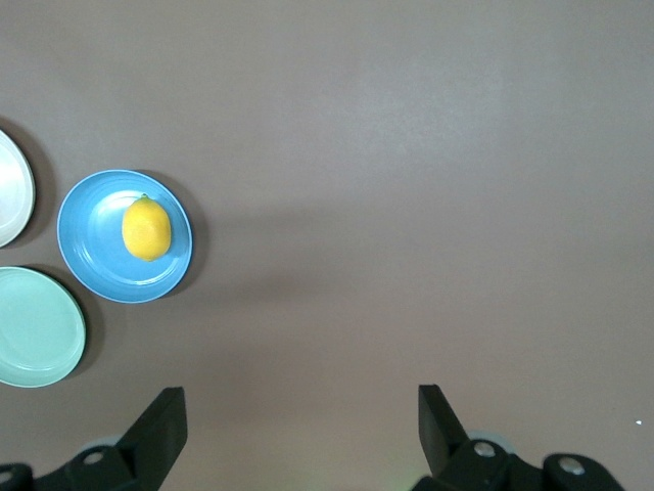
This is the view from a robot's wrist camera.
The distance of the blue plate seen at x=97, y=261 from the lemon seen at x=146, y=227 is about 5.5 inches.
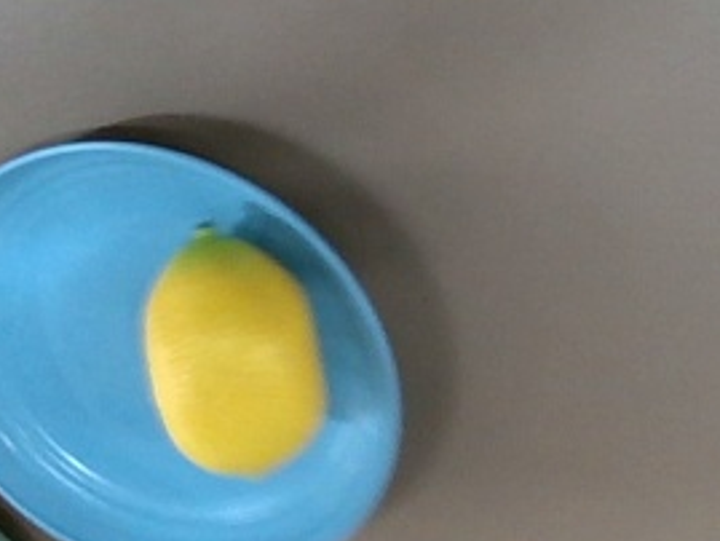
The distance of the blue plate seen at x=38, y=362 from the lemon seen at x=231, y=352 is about 5.2 inches.
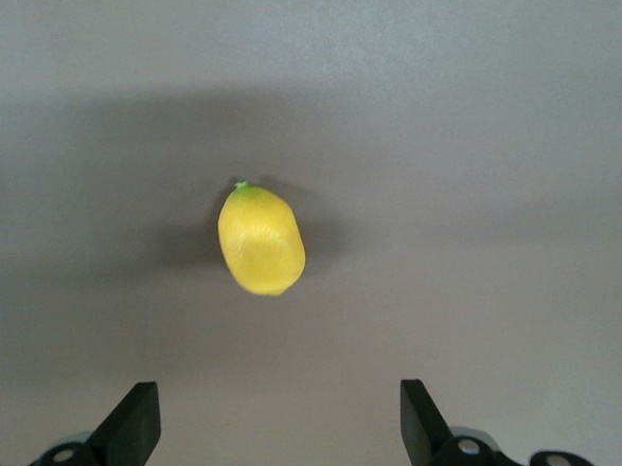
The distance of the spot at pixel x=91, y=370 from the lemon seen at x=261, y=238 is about 9.4 inches.
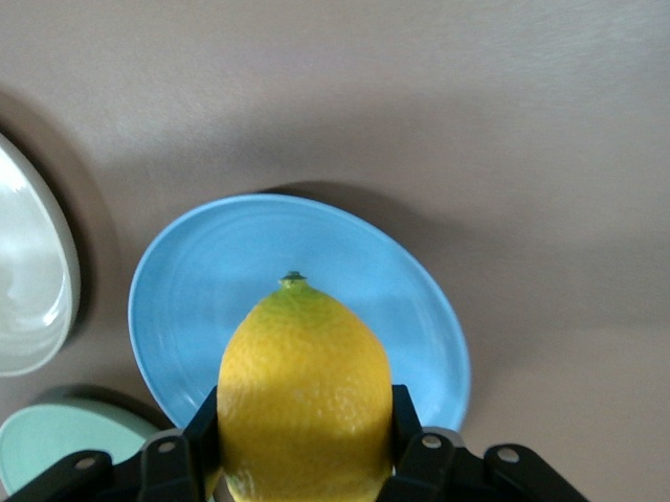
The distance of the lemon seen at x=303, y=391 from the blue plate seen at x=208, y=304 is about 5.7 inches.
